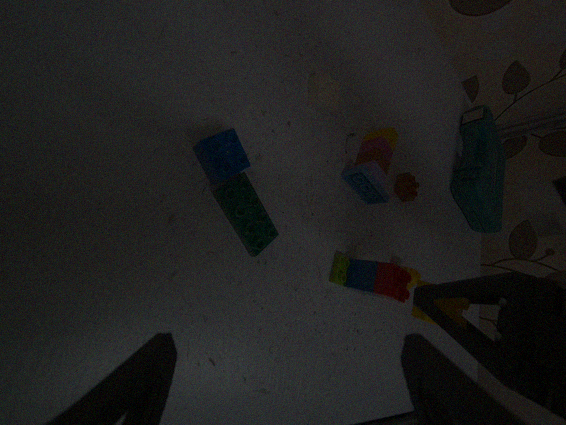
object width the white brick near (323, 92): 36 millimetres
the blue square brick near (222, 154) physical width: 35 millimetres
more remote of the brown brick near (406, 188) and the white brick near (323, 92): the brown brick
